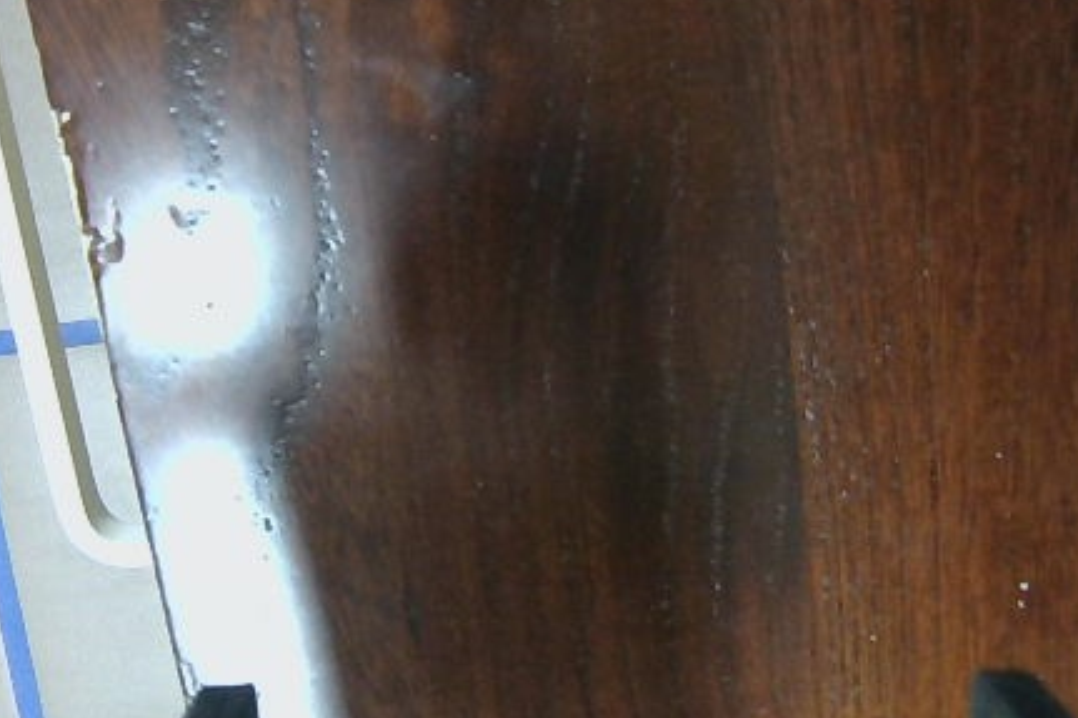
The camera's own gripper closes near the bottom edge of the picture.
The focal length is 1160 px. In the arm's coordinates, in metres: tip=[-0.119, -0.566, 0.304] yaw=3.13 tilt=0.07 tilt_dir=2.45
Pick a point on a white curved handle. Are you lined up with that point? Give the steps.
White curved handle: pixel (68, 494)
Where the gripper would land: (550, 475)
Error right in the picture: about -0.123 m
Error up in the picture: about -0.016 m
Picture right, in the arm's axes = (cos(yaw), sin(yaw)) = (cos(3.13), sin(3.13)) = (-1.000, 0.012)
Picture up, in the arm's axes = (-sin(yaw), cos(yaw)) = (-0.012, -1.000)
Move = error right * picture right + error up * picture up = -0.123 * (-1.000, 0.012) + (-0.016) * (-0.012, -1.000) = (0.123, 0.015) m
Target = tip + move = (-0.119, -0.566) + (0.123, 0.015) = (0.004, -0.551) m
Distance to move = sqrt(0.123^2 + 0.015^2) = 0.124 m
Lined up (within 0.02 m)? 0.124 >= 0.02, so no
